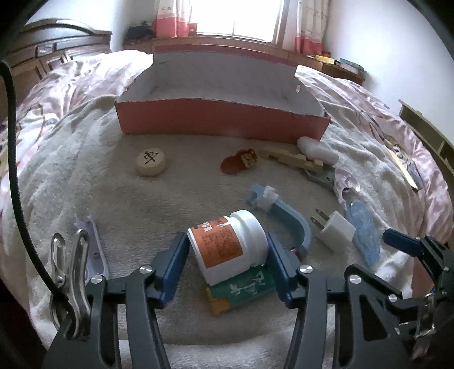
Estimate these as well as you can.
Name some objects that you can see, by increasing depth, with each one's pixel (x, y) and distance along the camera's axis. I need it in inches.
- white plastic bottle: [224, 247], 3.7 in
- white power adapter: [337, 234], 4.9 in
- translucent blue plastic object: [366, 238], 5.4 in
- red cardboard box: [189, 89], 11.3 in

